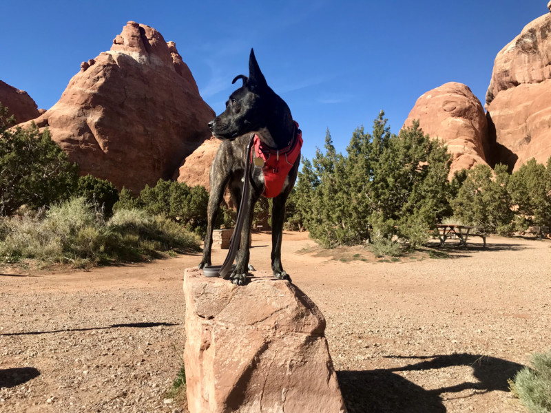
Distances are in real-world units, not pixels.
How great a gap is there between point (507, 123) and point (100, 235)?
53.9 m

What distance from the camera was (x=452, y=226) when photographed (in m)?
18.4

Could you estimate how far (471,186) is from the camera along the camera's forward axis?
2864 centimetres

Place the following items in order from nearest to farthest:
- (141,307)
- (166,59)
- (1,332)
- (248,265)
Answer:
(248,265), (1,332), (141,307), (166,59)

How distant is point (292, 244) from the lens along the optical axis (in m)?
24.8

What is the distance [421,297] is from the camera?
304 inches

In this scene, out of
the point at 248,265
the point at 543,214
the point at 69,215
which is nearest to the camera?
the point at 248,265

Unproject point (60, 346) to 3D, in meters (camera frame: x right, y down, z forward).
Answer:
(-2.74, 1.79, 4.29)

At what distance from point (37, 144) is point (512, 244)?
2705 centimetres

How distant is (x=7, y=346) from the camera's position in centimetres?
422

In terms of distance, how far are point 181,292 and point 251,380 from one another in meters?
6.28

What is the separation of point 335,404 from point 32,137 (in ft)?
62.2

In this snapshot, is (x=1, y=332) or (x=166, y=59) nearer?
(x=1, y=332)

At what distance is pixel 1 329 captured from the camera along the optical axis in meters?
4.87

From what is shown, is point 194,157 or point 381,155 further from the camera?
point 194,157

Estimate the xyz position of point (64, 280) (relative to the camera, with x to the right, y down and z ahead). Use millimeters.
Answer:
(-5765, 2022, 9156)

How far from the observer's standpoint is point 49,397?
3.08 m

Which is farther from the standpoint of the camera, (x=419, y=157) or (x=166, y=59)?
(x=166, y=59)

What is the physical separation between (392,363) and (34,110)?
68.2m

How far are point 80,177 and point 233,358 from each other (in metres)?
26.6

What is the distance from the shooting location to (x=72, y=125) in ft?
139

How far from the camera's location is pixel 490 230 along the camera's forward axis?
27484 millimetres

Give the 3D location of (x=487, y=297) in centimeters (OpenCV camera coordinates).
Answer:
(475, 203, 752)
